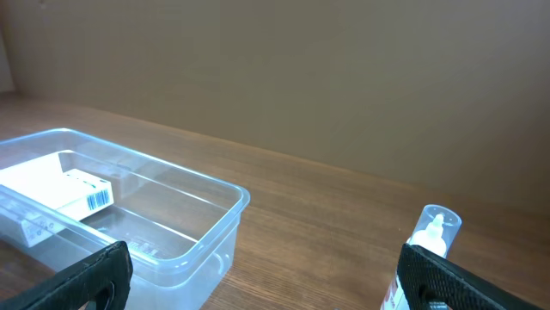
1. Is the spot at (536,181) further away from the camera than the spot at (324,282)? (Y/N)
Y
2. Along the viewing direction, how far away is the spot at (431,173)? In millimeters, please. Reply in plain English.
Somewhere near 568 mm.
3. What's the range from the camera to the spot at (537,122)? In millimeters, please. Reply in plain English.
Looks like 480 mm.
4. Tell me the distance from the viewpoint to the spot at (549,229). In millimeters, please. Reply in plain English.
The camera is 491 mm from the spot at (549,229).
